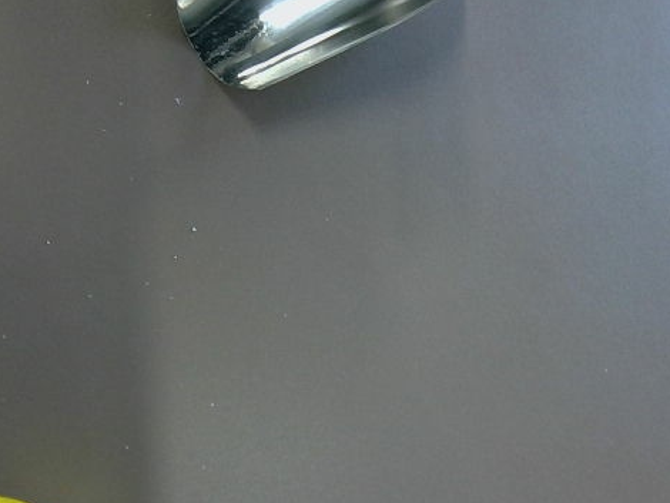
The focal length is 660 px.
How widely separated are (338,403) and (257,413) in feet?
0.132

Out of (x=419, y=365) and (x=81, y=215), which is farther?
(x=419, y=365)

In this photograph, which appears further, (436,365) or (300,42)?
(436,365)

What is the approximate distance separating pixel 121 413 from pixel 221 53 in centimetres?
18.0

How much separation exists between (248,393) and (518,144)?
0.593ft

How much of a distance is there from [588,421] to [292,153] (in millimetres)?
199

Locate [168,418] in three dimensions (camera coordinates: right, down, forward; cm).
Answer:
(-8.1, 8.2, 31.9)

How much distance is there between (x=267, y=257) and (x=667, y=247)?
0.657 ft

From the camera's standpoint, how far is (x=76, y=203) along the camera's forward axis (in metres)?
0.310

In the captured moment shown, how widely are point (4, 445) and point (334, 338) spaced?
16.8cm

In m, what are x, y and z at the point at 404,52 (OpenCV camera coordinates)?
(0.034, -0.098, 0.324)

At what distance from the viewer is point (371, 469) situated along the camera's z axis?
33.0 cm

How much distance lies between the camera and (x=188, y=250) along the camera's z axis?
0.316 m

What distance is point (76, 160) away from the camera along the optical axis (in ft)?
1.014

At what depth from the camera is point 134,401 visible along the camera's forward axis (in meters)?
0.317

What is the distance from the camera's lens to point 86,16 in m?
0.307

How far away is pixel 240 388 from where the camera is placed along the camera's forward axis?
0.322 metres

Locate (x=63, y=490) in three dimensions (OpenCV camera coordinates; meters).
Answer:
(-0.132, 0.117, 0.315)

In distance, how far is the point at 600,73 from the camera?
334 millimetres

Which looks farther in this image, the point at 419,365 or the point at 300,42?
the point at 419,365

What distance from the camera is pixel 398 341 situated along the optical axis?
329 millimetres
